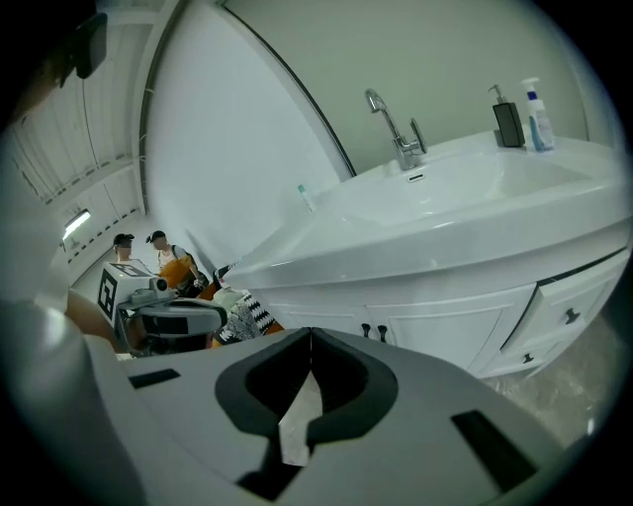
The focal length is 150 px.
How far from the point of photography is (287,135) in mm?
543

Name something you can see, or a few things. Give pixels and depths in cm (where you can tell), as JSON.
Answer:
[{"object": "faucet", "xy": [396, 127]}, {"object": "white cabinet", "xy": [435, 330], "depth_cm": 21.1}]

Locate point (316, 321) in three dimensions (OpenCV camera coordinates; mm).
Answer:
(3, 175, 365)

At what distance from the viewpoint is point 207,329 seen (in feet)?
0.42

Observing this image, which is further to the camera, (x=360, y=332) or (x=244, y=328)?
(x=244, y=328)

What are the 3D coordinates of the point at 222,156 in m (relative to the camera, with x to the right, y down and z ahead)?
(-0.560, -0.589, 0.724)

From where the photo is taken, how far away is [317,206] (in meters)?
0.61

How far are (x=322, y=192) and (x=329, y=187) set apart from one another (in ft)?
0.13

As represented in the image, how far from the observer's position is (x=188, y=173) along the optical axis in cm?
93.3

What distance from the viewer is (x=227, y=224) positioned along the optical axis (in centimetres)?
108.1

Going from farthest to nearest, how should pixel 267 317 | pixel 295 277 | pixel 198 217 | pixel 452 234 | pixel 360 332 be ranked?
pixel 198 217
pixel 267 317
pixel 360 332
pixel 295 277
pixel 452 234

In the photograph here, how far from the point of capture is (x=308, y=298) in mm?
308

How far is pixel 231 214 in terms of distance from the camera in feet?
3.26

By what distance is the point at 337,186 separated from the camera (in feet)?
1.92

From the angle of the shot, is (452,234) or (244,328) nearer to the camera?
(452,234)

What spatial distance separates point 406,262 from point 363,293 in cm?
11.3

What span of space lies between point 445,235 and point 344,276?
110 millimetres

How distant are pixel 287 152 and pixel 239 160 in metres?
0.32
